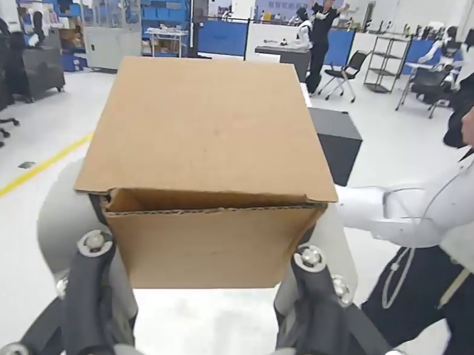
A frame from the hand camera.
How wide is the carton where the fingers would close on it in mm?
85
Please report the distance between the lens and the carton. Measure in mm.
107
